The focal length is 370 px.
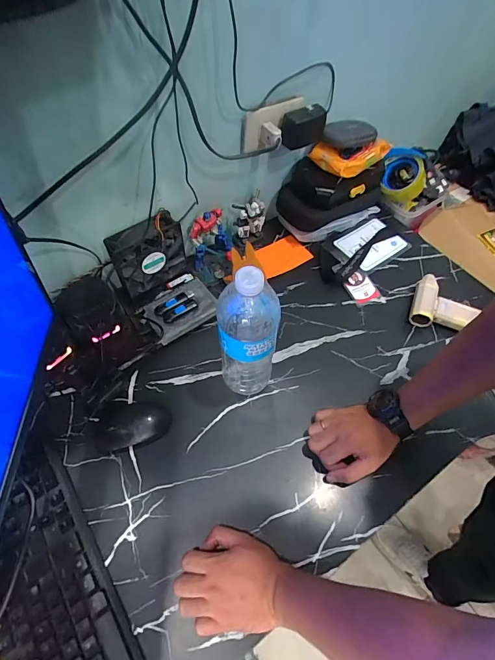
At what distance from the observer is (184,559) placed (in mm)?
451

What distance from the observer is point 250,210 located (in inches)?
27.68

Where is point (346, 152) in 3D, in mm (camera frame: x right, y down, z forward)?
(183, -328, 682)

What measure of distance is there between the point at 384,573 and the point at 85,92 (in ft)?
4.616

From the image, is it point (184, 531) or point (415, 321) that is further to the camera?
point (415, 321)

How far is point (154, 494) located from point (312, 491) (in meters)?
0.223

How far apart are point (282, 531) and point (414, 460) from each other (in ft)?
0.722

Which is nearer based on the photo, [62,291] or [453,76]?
[62,291]

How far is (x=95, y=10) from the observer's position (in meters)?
0.370

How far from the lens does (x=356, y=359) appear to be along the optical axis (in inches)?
25.07

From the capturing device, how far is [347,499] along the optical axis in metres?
0.518

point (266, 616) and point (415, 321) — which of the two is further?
point (415, 321)

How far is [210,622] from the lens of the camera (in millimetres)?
423

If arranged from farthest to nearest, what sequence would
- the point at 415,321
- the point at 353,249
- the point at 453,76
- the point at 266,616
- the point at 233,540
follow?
1. the point at 453,76
2. the point at 353,249
3. the point at 415,321
4. the point at 233,540
5. the point at 266,616

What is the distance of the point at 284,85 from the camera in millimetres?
578

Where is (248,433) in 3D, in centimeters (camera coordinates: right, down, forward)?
(0.1, 15.9, 56.8)

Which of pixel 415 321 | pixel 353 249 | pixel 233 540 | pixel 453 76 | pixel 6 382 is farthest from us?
pixel 453 76

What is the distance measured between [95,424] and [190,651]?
0.311 m

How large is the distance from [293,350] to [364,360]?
4.81 inches

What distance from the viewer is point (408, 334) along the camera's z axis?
66.4 cm

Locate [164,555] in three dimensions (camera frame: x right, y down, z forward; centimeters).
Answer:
(-11.0, 29.5, 48.5)

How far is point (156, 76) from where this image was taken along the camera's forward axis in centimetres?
45.9

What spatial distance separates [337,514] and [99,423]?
370 mm
